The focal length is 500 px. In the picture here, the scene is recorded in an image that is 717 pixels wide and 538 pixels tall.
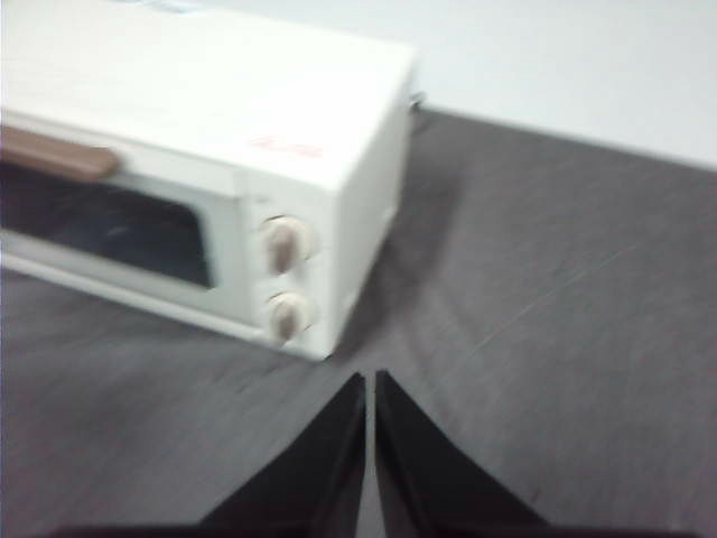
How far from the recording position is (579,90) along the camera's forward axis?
0.687m

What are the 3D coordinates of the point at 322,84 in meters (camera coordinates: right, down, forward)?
(-0.034, -0.136, 0.377)

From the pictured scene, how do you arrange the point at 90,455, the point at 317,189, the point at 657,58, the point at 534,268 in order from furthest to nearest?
1. the point at 657,58
2. the point at 534,268
3. the point at 90,455
4. the point at 317,189

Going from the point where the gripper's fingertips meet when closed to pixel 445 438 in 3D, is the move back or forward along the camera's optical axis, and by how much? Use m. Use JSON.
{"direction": "back", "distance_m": 0.036}

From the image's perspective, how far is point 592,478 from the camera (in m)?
0.392

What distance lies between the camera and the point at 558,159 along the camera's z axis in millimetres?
701

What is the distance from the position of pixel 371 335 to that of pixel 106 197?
0.811 ft

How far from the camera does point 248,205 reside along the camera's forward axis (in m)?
0.324

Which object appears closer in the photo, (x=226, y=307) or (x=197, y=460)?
(x=197, y=460)

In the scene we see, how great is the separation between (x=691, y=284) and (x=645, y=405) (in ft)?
0.606

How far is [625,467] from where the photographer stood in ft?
1.313

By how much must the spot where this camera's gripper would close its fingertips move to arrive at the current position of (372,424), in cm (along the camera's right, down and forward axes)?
(0.3, 9.8, 28.7)

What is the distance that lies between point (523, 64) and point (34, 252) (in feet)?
2.029

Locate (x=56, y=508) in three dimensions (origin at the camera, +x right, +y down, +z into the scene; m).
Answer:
(-0.215, 0.167, 0.349)

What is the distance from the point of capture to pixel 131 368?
43.0 centimetres

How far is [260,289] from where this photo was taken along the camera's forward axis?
1.245 feet

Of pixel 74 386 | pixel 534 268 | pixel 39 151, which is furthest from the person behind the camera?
pixel 534 268

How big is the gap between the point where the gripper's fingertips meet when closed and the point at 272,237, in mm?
220

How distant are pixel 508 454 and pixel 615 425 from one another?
0.330ft

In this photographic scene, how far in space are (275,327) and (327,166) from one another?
0.135 m

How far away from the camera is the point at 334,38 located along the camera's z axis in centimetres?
43.2

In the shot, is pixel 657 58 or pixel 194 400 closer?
pixel 194 400

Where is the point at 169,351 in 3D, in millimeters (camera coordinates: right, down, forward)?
(-173, 74, 444)

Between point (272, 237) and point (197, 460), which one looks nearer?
point (272, 237)

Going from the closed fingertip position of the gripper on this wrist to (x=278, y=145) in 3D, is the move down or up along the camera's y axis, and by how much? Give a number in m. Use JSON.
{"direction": "up", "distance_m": 0.107}

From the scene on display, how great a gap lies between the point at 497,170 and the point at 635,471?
0.399 meters

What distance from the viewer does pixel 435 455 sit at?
82 millimetres
